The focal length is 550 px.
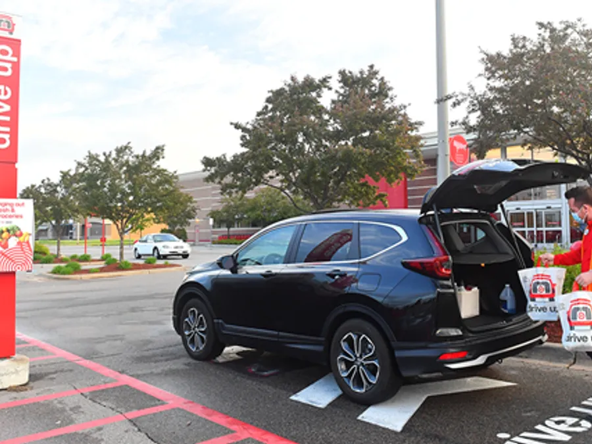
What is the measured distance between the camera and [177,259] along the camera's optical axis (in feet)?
105

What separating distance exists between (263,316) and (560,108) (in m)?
5.50

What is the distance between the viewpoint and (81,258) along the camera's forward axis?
2838 cm

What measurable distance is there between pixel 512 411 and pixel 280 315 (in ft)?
7.66

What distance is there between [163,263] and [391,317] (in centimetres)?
2284

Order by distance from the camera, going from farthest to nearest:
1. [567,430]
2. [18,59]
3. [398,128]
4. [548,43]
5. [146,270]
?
[146,270], [398,128], [548,43], [18,59], [567,430]

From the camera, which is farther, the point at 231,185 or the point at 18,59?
the point at 231,185

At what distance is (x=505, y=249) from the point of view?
5376 mm

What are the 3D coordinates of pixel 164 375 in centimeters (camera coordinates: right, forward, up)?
(-144, 602, -168)

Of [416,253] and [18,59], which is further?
[18,59]

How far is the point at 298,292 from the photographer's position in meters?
5.43

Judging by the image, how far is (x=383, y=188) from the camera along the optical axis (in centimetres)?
3782

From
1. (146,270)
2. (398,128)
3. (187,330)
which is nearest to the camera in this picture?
(187,330)

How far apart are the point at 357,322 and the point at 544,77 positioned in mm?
5075

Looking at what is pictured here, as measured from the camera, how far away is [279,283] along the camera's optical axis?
5.66m

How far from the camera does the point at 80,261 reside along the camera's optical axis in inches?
1080

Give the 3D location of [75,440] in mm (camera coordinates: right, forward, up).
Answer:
(-1655, 4159, -1640)

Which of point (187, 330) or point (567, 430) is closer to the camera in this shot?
point (567, 430)

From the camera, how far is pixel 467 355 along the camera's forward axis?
4445 mm

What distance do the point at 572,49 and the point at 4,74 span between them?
741 centimetres

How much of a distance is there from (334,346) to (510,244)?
207 cm

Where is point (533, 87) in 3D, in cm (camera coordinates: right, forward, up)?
(341, 778, 194)

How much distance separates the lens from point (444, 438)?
405cm
